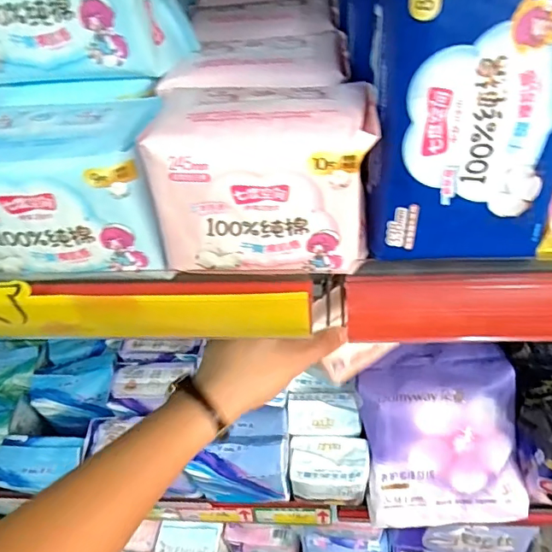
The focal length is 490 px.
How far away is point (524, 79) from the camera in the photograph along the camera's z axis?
203 millimetres

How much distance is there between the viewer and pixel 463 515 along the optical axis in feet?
1.628

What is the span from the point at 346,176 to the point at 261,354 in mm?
183

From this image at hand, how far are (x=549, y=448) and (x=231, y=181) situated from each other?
0.415 meters

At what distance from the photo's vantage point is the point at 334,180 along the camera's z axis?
0.727 feet

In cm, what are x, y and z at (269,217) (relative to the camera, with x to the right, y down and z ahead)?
(-0.3, -2.8, 23.7)

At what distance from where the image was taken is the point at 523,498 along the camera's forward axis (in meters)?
0.492

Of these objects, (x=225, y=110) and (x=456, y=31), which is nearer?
(x=456, y=31)

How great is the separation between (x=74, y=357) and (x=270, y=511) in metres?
0.294

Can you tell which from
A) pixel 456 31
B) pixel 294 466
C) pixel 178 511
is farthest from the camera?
pixel 178 511

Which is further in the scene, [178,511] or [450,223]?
[178,511]

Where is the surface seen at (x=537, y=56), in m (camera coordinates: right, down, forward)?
(0.106, -0.089, 0.198)

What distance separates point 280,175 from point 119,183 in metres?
0.080

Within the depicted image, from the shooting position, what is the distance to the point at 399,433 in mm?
494

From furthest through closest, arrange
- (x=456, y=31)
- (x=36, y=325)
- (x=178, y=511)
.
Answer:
(x=178, y=511) > (x=36, y=325) > (x=456, y=31)

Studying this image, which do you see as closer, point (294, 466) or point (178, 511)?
point (294, 466)

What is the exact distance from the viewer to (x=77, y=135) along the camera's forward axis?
0.240m

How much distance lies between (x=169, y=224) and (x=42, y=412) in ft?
1.375

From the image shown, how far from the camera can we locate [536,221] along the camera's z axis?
24.3 centimetres

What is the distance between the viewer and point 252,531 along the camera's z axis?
2.636ft

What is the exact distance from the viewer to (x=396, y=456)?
0.495m

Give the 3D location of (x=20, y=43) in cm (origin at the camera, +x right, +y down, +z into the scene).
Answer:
(-13.8, -12.6, 26.3)
